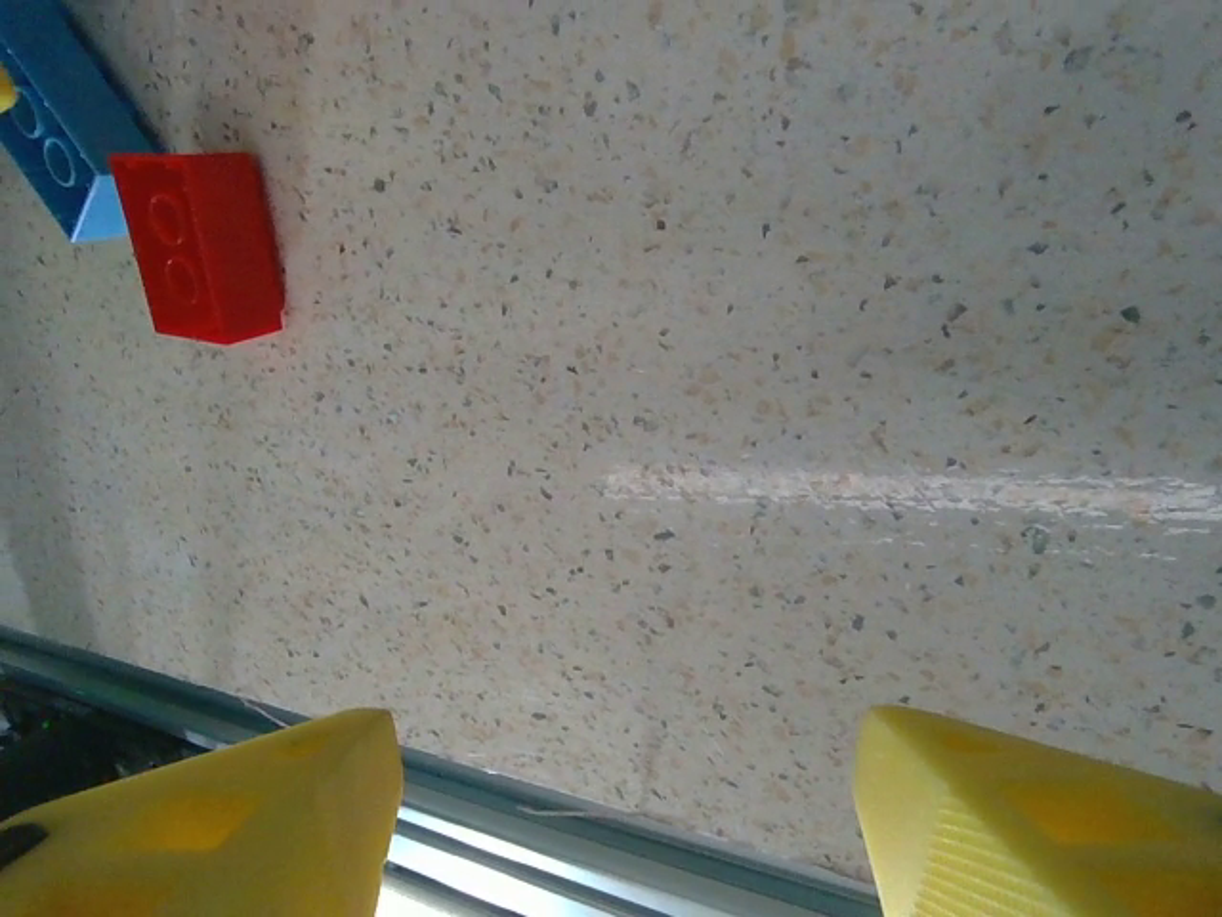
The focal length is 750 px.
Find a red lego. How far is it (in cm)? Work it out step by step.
Position in the image: (197, 214)
Opposite edges: (182, 155), (225, 342)
Apparent span = √((225 - 182)² + (342 - 155)²) = 192 px
Real span ≈ 4.6 cm
Depth = focal length · real span / apparent span = 750 · 4.6 / 192 = 18.0 cm
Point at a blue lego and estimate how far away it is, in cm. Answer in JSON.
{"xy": [69, 119], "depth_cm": 19.9}
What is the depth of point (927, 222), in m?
0.129
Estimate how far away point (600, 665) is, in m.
0.210
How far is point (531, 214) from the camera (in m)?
0.166
